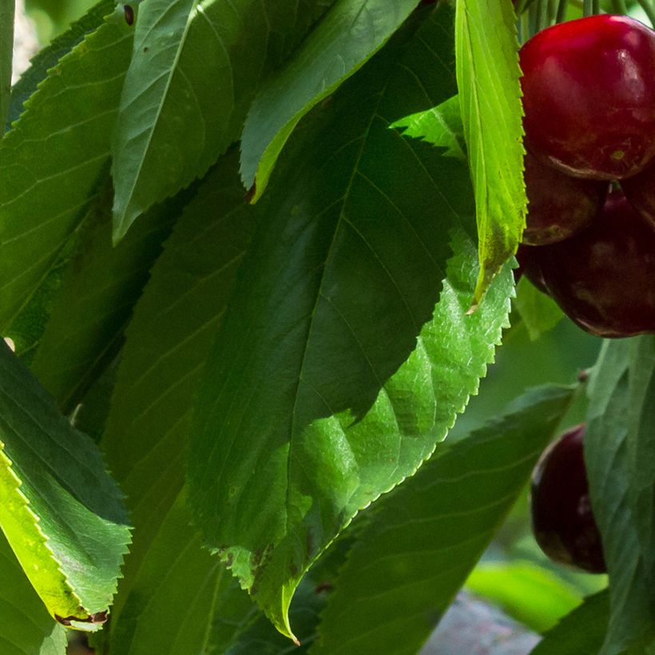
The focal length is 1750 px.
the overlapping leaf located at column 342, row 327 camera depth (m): 0.294
